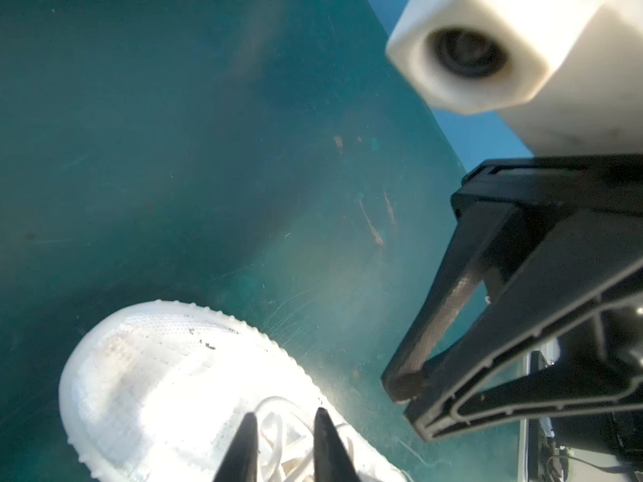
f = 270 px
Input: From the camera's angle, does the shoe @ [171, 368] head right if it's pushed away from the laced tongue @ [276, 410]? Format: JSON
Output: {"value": "no"}
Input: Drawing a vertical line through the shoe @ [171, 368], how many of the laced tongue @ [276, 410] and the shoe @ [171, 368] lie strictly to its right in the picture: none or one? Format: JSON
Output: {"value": "one"}
